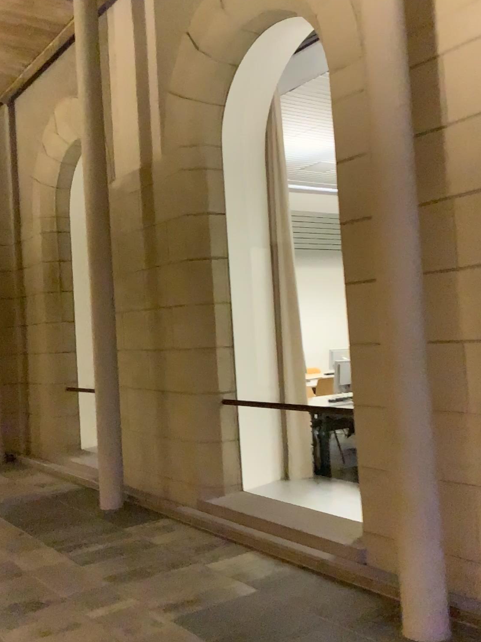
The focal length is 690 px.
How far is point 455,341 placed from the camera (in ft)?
12.3

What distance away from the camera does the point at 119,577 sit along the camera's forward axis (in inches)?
167

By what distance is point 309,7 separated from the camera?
4670mm

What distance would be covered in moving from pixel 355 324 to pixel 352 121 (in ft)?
4.13

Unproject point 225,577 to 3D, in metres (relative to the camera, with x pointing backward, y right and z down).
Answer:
(-4.17, -0.09, 1.53)

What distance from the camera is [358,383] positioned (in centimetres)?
430

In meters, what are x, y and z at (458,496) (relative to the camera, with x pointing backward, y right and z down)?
(-3.79, 1.18, 0.95)

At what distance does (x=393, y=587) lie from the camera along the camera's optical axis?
367cm

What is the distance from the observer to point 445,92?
146 inches

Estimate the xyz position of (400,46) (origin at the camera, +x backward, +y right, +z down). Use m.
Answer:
(-3.30, 0.77, -1.32)

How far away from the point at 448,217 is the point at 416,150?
44cm

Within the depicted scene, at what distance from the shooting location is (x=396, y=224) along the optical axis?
3273mm

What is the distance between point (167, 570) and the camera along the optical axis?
14.2ft

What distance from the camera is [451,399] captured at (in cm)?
379
